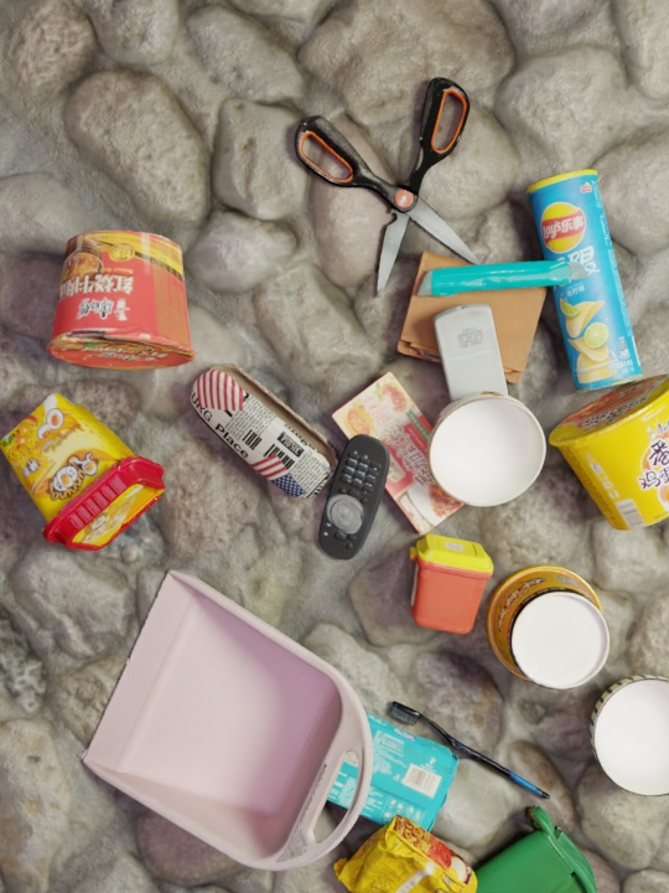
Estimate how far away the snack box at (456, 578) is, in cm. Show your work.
Opposite edges: (452, 537), (452, 633)
True size ≈ 9.4 cm
Size in pixels = 633 − 537 = 96 px
Focal length ≈ 1140 px
Depth = focal length × true size / size in pixels = 1140 × 9.4 / 96 = 111.6 cm
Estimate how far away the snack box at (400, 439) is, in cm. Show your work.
Opposite edges: (360, 392), (452, 514)
True size ≈ 15.4 cm
Size in pixels = √((452 − 360)² + (514 − 392)²) = 153 px
Depth = focal length × true size / size in pixels = 1140 × 15.4 / 153 = 114.7 cm
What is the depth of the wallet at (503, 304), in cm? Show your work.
Opposite edges: (409, 301), (534, 335)
True size ≈ 13.1 cm
Size in pixels = √((534 − 409)² + (335 − 301)²) = 130 px
Depth = focal length × true size / size in pixels = 1140 × 13.1 / 130 = 114.9 cm
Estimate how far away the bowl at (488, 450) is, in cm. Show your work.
Opposite edges: (429, 448), (547, 448)
True size ≈ 11.5 cm
Size in pixels = 547 − 429 = 118 px
Depth = focal length × true size / size in pixels = 1140 × 11.5 / 118 = 111.1 cm
